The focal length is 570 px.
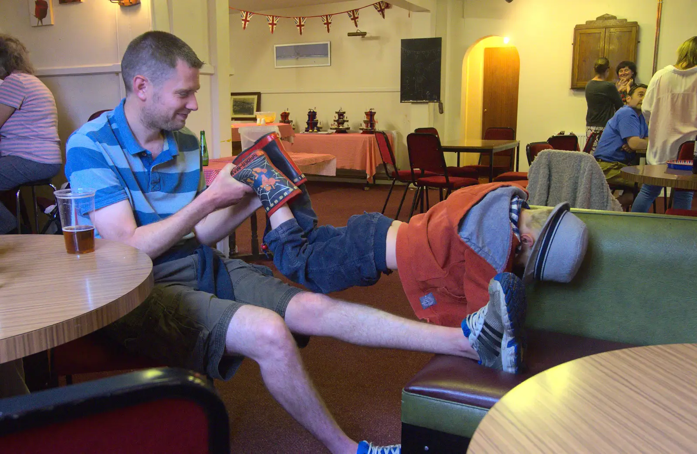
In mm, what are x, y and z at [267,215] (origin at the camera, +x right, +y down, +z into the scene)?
(-256, -37, 1788)

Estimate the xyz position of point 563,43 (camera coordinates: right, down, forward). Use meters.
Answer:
(2.79, -2.38, 7.37)

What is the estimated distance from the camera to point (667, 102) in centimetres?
489

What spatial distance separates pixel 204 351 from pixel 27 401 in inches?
39.4

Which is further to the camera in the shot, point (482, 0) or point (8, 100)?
point (482, 0)

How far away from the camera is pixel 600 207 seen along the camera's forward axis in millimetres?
2607

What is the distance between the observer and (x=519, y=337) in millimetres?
1281

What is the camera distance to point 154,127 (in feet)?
5.54

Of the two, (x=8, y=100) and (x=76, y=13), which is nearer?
(x=8, y=100)

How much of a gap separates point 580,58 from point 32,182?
20.9ft

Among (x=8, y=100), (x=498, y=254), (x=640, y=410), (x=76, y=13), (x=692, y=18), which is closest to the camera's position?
(x=640, y=410)

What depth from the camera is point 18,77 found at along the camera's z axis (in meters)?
3.38

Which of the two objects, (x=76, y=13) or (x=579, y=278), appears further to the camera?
(x=76, y=13)

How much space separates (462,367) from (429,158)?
11.9 feet

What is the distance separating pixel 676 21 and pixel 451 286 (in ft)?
21.6

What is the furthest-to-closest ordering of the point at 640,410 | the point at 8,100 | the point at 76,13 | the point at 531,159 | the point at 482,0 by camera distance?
the point at 482,0, the point at 531,159, the point at 76,13, the point at 8,100, the point at 640,410

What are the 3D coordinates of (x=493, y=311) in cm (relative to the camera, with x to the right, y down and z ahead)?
(33, 19, 128)

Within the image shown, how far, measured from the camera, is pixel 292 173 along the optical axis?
6.02ft

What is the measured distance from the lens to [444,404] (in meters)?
1.24

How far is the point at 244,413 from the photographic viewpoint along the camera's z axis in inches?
76.3

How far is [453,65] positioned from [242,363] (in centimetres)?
658

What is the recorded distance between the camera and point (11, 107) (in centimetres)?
336

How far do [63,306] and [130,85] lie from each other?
3.18 feet
